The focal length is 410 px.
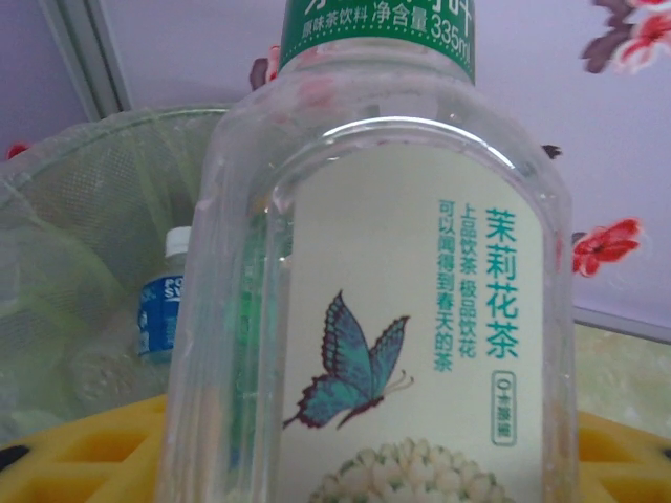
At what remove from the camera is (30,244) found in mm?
243

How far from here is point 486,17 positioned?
0.334m

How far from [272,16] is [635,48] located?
0.307m

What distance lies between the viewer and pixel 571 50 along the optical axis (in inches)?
13.54

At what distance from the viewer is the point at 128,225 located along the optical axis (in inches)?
12.97

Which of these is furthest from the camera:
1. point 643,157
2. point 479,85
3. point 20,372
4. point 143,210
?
point 643,157

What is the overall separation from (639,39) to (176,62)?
41.5 centimetres

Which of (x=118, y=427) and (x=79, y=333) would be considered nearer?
(x=118, y=427)

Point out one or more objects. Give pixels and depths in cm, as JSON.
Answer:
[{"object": "butterfly bottle", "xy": [397, 314], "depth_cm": 5.0}, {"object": "blue-label bottle", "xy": [158, 309], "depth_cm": 25.6}]

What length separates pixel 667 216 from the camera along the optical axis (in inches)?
18.17

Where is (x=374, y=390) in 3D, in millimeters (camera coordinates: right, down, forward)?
(5, 16, 48)

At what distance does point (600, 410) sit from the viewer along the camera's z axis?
0.515 meters

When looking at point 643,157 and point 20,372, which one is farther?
point 643,157

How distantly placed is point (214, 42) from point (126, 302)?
10.10 inches

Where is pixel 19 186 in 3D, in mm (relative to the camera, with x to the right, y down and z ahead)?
(-186, -38, 240)

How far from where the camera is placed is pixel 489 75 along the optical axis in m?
0.373

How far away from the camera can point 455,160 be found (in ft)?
0.177

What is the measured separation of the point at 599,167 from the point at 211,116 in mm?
388
